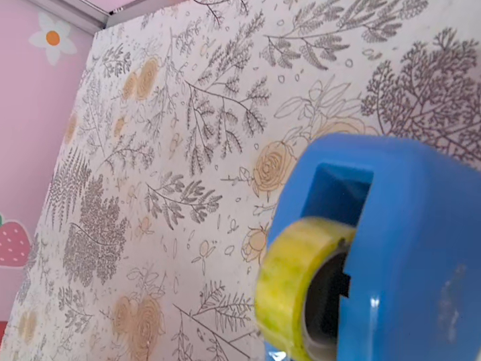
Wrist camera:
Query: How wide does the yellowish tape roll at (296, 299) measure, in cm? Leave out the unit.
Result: 2.3
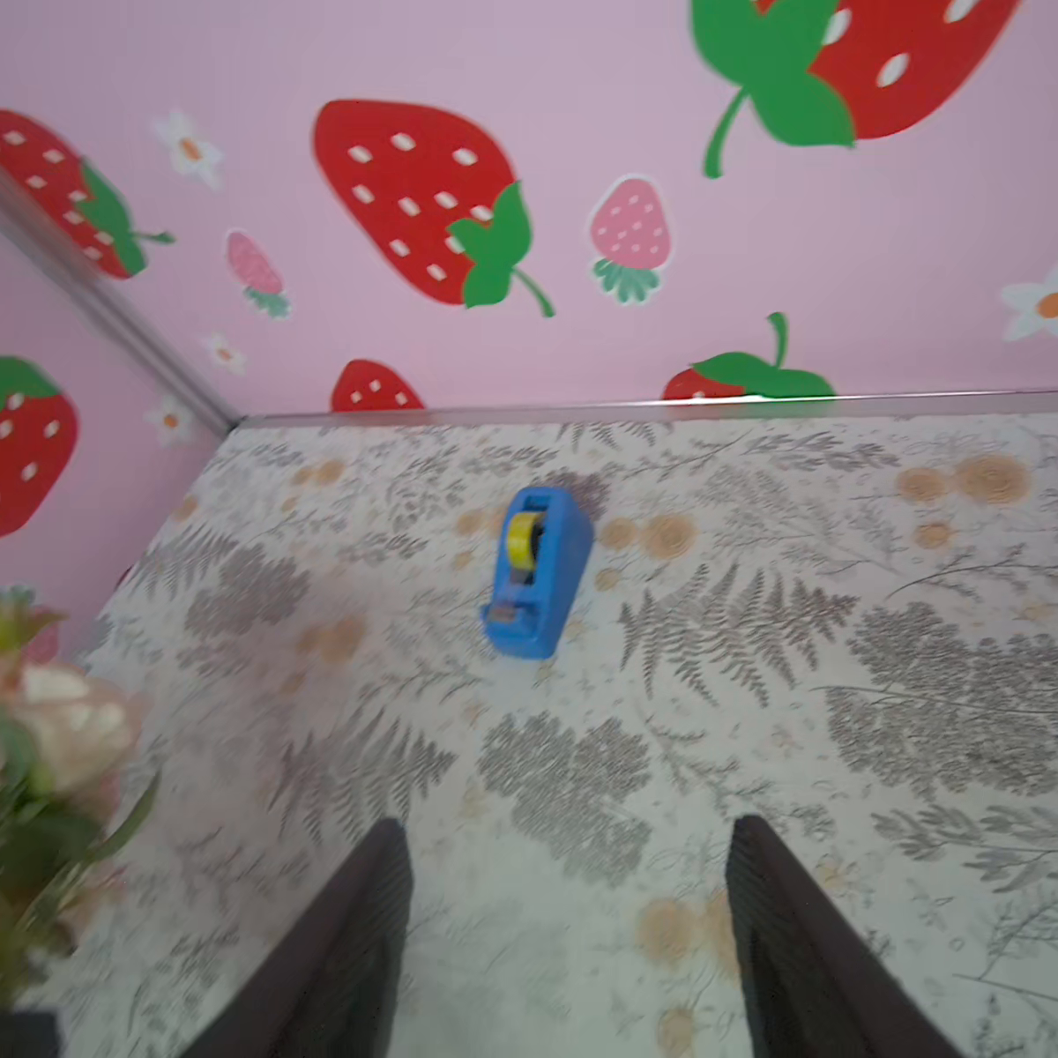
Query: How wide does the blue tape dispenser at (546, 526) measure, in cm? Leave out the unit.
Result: 6.4
